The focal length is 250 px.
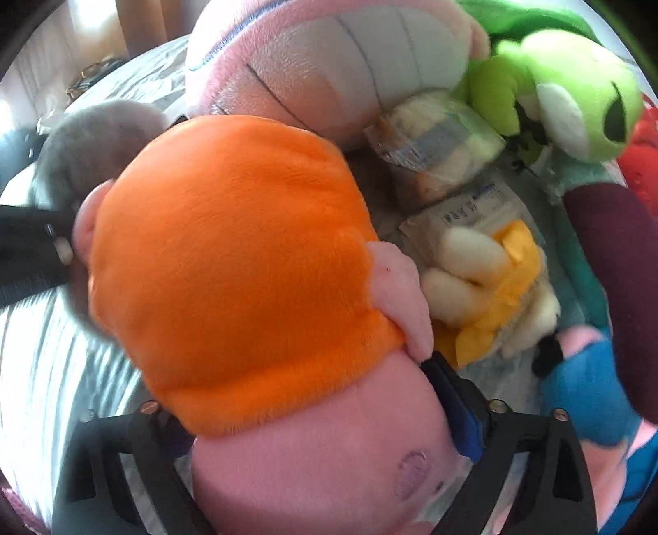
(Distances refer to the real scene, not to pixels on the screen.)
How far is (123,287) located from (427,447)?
3.52 inches

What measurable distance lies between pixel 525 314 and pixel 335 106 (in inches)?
5.17

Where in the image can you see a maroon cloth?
[609, 247]

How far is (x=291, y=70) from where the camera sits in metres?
0.064

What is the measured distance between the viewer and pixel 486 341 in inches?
4.06

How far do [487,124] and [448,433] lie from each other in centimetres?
14.4

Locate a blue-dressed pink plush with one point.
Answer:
(588, 391)

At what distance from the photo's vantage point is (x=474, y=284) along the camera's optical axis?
0.094 meters

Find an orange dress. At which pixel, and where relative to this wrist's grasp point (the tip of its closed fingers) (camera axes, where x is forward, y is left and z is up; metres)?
[230, 268], offset (-0.079, 0.020, 0.039)

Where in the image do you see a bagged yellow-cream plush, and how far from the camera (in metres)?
(494, 288), 0.091 metres

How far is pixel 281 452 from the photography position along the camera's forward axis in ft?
0.157

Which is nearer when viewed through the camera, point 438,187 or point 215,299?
point 215,299

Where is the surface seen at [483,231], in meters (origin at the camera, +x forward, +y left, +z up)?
(0.130, -0.097, 0.030)

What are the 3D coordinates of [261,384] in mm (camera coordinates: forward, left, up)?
(51, 14, -23)

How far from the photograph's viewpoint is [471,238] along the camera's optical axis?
0.299 feet

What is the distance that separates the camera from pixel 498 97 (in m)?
0.096

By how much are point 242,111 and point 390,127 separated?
0.196 feet

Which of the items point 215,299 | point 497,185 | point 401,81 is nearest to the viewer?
point 215,299

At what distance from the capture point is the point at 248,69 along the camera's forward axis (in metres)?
0.063

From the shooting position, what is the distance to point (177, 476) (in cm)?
4.2

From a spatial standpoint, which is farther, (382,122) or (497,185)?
(497,185)
